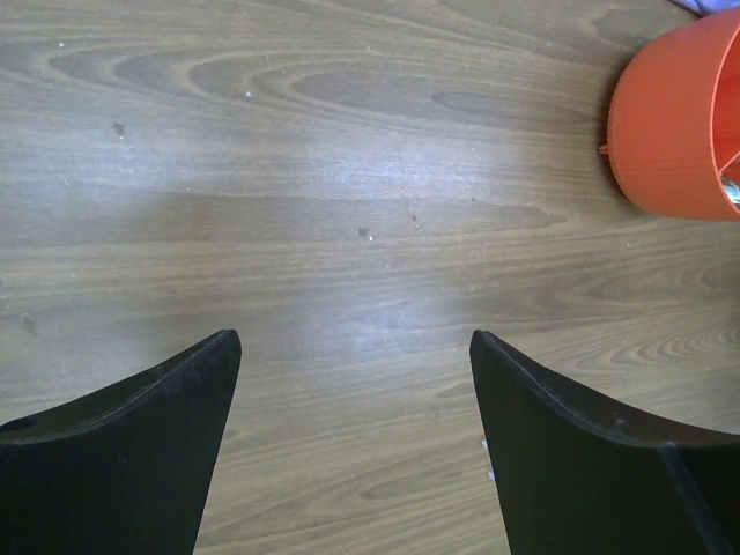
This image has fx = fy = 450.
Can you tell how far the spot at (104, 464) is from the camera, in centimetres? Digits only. 7.7
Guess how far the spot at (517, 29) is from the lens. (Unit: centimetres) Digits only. 32.1
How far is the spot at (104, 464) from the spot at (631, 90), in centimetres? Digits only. 38.0
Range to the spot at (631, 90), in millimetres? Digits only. 324
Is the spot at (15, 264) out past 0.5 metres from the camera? No.
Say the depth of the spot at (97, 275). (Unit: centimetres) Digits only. 24.3
